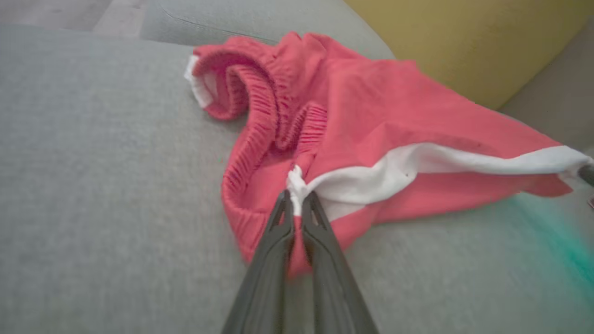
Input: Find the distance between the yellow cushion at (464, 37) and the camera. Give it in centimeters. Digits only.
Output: 46.1
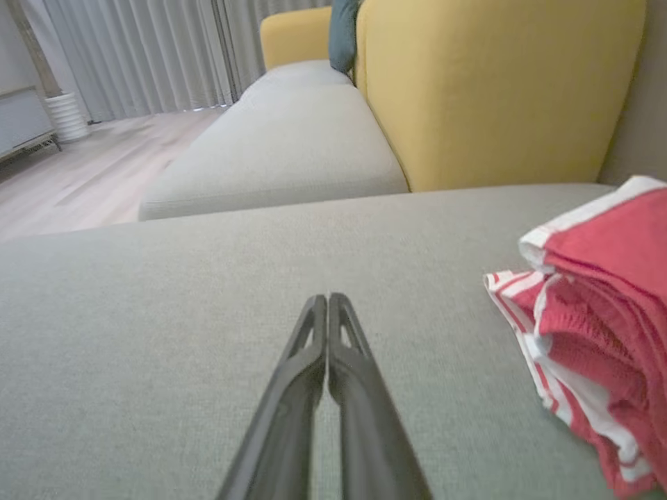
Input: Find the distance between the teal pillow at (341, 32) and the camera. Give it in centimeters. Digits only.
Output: 168.2
